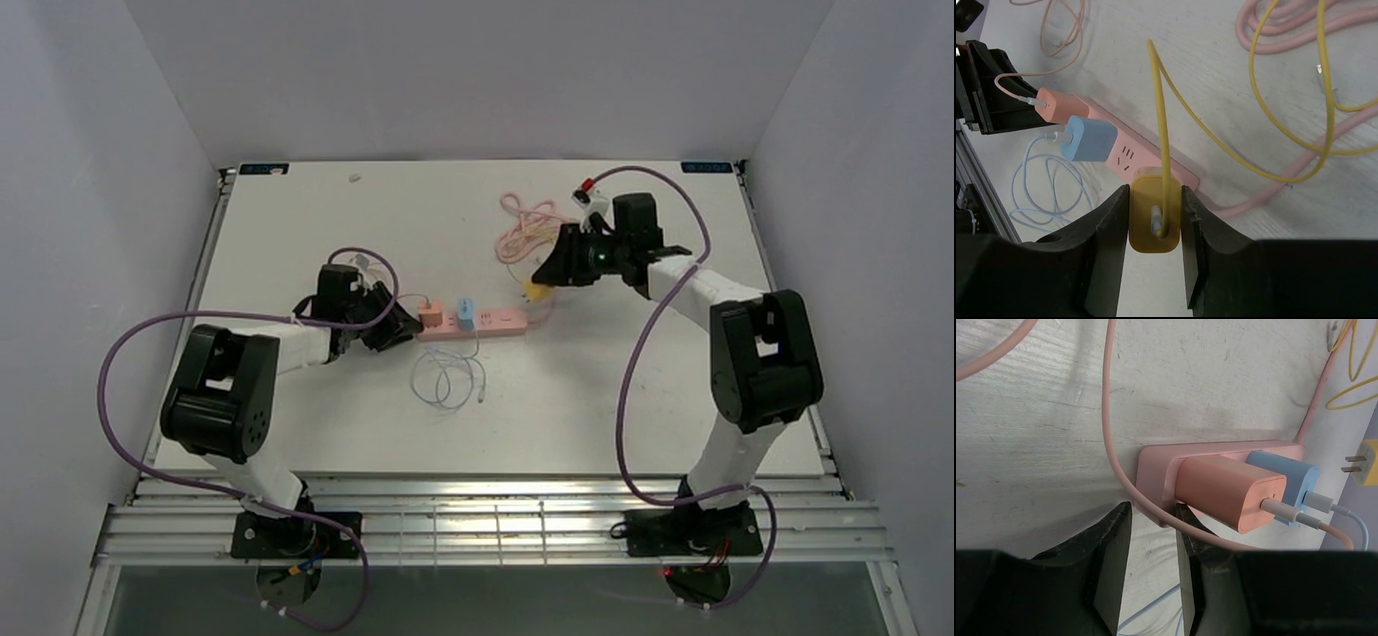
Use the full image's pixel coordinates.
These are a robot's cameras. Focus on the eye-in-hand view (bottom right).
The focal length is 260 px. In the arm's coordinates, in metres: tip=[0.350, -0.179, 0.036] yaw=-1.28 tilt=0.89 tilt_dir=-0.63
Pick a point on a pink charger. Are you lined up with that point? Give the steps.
Pink charger: at (1226, 490)
Spot straight below the gripper: (1153, 508)
Offset right in the picture ≈ 0.011 m
Offset up in the picture ≈ 0.022 m
Picture right, in the arm's axes = (cos(yaw), sin(yaw)) = (cos(-1.28), sin(-1.28)) = (0.287, -0.958)
Picture up, in the arm's axes = (-sin(yaw), cos(yaw)) = (0.958, 0.287)
Move = offset right * picture right + offset up * picture up = 0.011 * (0.287, -0.958) + 0.022 * (0.958, 0.287) = (0.024, -0.004) m
Target = tip + move = (0.350, -0.179) + (0.024, -0.004) = (0.374, -0.183) m
Distance to move = sqrt(0.024^2 + (-0.004)^2) = 0.024 m
Lined up (within 0.02 m)? 0.024 >= 0.02, so no
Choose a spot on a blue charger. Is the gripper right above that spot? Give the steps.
Blue charger: at (1297, 479)
Spot straight below the gripper: (1153, 508)
Offset right in the picture ≈ 0.080 m
Offset up in the picture ≈ 0.009 m
Picture right, in the arm's axes = (cos(yaw), sin(yaw)) = (cos(-1.28), sin(-1.28)) = (0.287, -0.958)
Picture up, in the arm's axes = (-sin(yaw), cos(yaw)) = (0.958, 0.287)
Move = offset right * picture right + offset up * picture up = 0.080 * (0.287, -0.958) + 0.009 * (0.958, 0.287) = (0.032, -0.074) m
Target = tip + move = (0.350, -0.179) + (0.032, -0.074) = (0.382, -0.253) m
Distance to move = sqrt(0.032^2 + (-0.074)^2) = 0.081 m
Lined up (within 0.02 m)? 0.081 >= 0.02, so no
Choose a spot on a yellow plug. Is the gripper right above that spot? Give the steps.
Yellow plug: at (1368, 461)
Spot straight below the gripper: (1153, 508)
Offset right in the picture ≈ 0.199 m
Offset up in the picture ≈ -0.001 m
Picture right, in the arm's axes = (cos(yaw), sin(yaw)) = (cos(-1.28), sin(-1.28)) = (0.287, -0.958)
Picture up, in the arm's axes = (-sin(yaw), cos(yaw)) = (0.958, 0.287)
Move = offset right * picture right + offset up * picture up = 0.199 * (0.287, -0.958) + (-0.001) * (0.958, 0.287) = (0.056, -0.191) m
Target = tip + move = (0.350, -0.179) + (0.056, -0.191) = (0.406, -0.370) m
Distance to move = sqrt(0.056^2 + (-0.191)^2) = 0.199 m
Lined up (within 0.02 m)? 0.199 >= 0.02, so no
